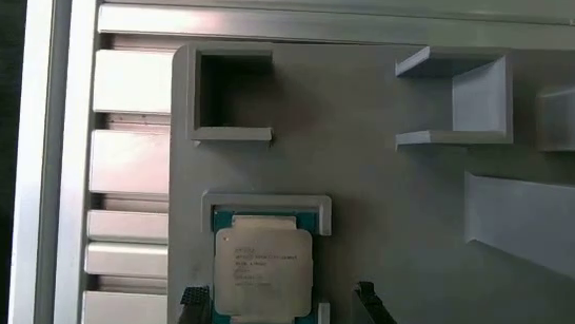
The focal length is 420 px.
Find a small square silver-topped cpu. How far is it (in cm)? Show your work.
Pixel: (263, 262)
Opposite edges: (215, 271), (312, 271)
Apparent span = 312 - 215 = 97 px
Physical span ≈ 4.2 cm
Depth = focal length × physical span / apparent span = 420 × 4.2 / 97 = 18.2 cm
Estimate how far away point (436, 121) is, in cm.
19.9
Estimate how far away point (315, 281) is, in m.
0.197
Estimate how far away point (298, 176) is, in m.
0.199
